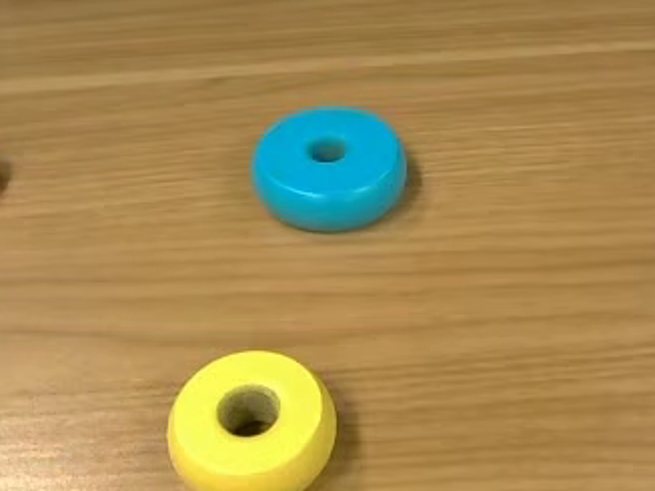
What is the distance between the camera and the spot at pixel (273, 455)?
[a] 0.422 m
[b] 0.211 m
b
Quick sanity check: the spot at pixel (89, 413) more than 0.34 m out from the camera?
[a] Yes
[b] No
b
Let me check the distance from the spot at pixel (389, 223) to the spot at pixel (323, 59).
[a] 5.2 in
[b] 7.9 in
a
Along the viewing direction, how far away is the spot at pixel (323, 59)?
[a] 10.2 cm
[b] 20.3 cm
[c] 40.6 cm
c
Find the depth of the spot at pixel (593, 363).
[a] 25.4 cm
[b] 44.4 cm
a
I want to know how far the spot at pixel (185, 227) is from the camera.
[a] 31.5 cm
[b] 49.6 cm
a
